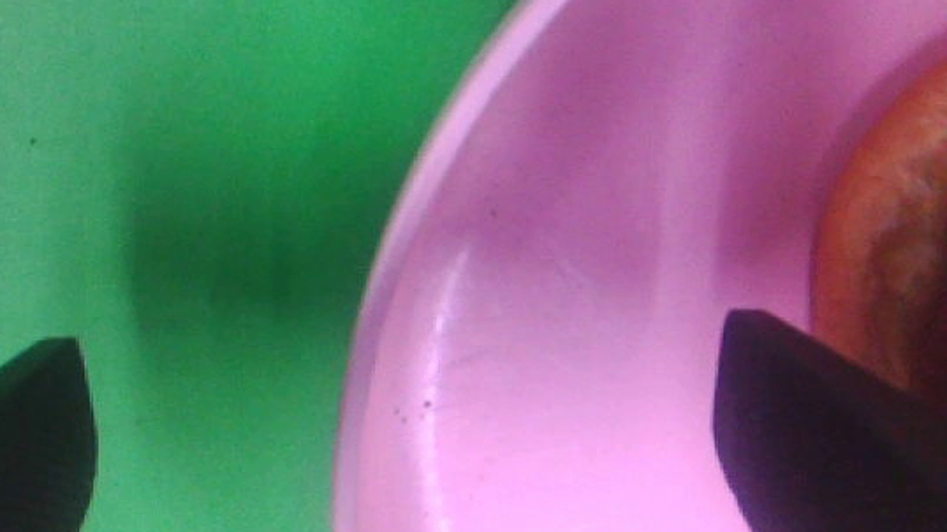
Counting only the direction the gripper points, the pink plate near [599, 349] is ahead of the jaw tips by 0.6 in.
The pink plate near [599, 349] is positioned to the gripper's right.
